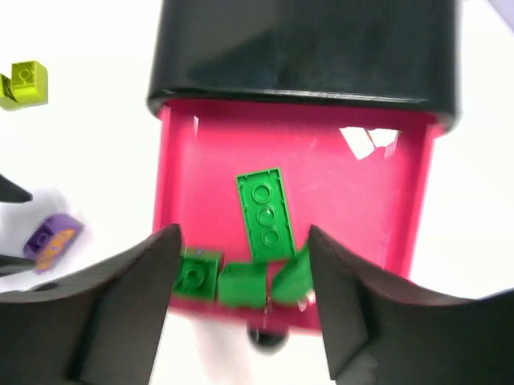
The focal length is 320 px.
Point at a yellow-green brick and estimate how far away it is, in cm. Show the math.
Location: (29, 76)
Opposite edges: (29, 61), (29, 104)
Size in the image = 104 − 61 = 43 px
Real size ≈ 5.1 cm
Depth = focal length × real size ÷ size in the image = 320 × 5.1 ÷ 43 = 38.0 cm
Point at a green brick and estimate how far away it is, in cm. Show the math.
Location: (261, 188)
Opposite edges: (257, 171), (275, 259)
Size in the image = √((275 − 257)² + (259 − 171)²) = 90 px
Real size ≈ 6.3 cm
Depth = focal length × real size ÷ size in the image = 320 × 6.3 ÷ 90 = 22.4 cm
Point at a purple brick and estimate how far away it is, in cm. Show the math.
Location: (45, 248)
Opposite edges: (36, 230), (64, 252)
Size in the image = √((64 − 36)² + (252 − 230)²) = 36 px
Real size ≈ 3.9 cm
Depth = focal length × real size ÷ size in the image = 320 × 3.9 ÷ 36 = 34.7 cm
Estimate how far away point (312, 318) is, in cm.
20.4
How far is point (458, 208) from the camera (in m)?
0.33
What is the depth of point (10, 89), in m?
0.37
